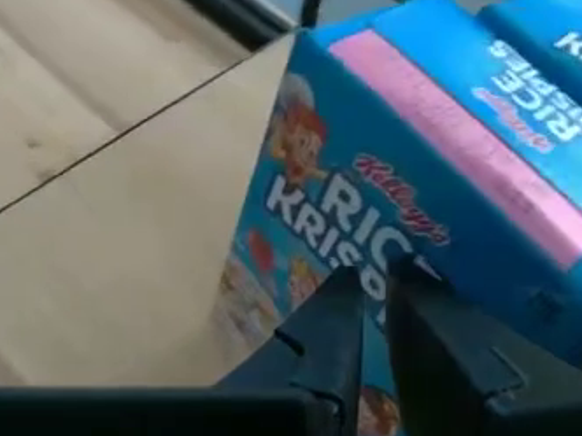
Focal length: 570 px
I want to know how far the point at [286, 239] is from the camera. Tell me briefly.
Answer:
Looks like 13.4 cm.
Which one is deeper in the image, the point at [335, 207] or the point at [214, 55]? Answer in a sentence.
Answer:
It would be the point at [214, 55].
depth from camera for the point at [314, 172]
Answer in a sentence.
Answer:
It's roughly 11.4 cm from the lens.
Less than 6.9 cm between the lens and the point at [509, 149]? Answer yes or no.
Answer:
no
